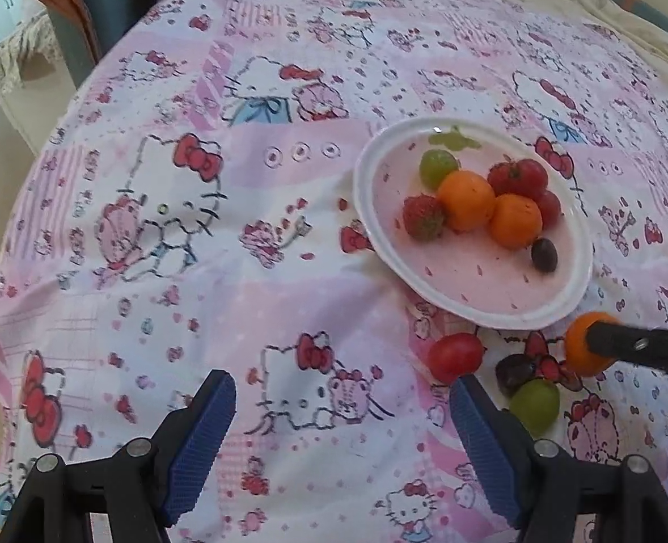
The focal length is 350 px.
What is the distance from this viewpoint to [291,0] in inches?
16.74

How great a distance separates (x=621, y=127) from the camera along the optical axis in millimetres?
328

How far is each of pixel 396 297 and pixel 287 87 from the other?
21.9 centimetres

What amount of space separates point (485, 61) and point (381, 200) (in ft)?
1.006

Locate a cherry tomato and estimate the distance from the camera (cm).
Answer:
(456, 356), 18.5 cm

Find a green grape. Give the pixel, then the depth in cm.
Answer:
(538, 402), 15.7 cm

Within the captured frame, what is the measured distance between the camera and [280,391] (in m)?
0.175

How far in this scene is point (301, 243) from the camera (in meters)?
0.230

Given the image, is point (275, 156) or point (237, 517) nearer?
point (237, 517)

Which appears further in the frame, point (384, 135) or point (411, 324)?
point (384, 135)

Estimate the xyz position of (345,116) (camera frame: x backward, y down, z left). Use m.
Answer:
(-0.273, -0.130, -0.009)

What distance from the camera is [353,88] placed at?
309 mm

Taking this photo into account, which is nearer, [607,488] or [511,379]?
[607,488]

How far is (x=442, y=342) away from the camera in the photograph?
0.191 m

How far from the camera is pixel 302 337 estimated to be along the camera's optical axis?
187 mm

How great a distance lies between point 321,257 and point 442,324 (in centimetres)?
8.8

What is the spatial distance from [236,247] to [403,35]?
38.2cm

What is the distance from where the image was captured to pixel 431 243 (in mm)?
244

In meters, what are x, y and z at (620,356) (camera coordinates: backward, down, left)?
(-0.134, 0.043, -0.150)

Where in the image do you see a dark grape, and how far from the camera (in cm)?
(515,373), 18.5 cm

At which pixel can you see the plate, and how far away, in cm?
(453, 299), 21.1 cm
